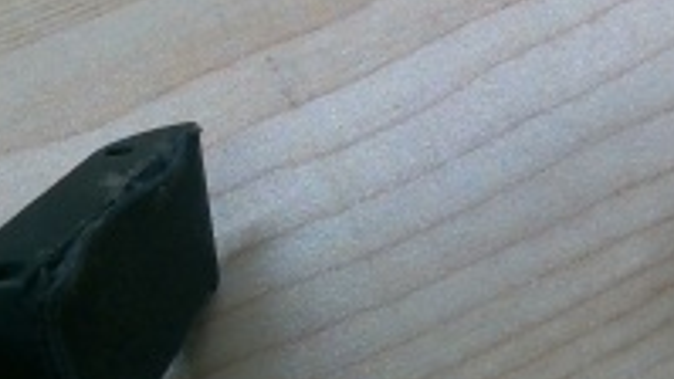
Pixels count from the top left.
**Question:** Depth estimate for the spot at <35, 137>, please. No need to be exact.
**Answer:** Roughly 5 inches.

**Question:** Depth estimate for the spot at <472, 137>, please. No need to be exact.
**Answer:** Roughly 4 inches.

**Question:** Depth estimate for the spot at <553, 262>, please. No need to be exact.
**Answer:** Roughly 4 inches.

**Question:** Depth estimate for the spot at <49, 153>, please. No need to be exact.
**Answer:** Roughly 5 inches.

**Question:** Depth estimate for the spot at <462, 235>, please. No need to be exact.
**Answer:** Roughly 4 inches.

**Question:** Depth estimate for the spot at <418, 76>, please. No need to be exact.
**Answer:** Roughly 4 inches.

